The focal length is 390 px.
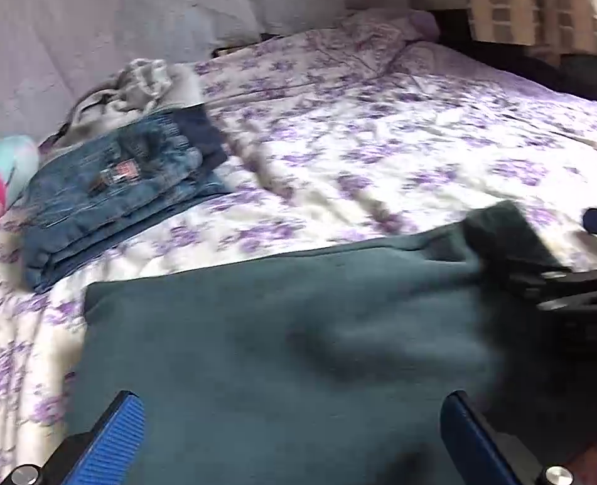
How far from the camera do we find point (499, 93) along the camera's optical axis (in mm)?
572

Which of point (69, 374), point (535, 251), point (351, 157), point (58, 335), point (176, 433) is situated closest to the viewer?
point (176, 433)

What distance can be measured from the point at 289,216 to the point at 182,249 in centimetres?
8.6

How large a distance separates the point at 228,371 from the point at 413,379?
74 millimetres

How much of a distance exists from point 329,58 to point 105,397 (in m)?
0.83

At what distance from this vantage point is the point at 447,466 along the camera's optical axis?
0.10 meters

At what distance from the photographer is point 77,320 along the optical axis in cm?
24.5

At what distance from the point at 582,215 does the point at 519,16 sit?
0.59m

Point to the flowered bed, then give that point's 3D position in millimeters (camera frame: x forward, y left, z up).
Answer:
(420, 149), at (376, -125, 97)

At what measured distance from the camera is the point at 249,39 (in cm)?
80.9

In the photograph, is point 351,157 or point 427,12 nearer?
point 351,157

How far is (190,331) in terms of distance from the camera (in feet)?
0.55

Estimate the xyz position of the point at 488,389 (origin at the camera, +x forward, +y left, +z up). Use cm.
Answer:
(12.3, -7.1, -5.2)

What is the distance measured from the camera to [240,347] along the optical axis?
158 mm

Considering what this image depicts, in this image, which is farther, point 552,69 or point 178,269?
point 552,69

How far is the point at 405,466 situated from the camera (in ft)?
0.35

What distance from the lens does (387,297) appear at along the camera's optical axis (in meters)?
0.17

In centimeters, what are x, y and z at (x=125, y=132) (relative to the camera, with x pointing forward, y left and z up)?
(40.8, 19.9, 13.3)
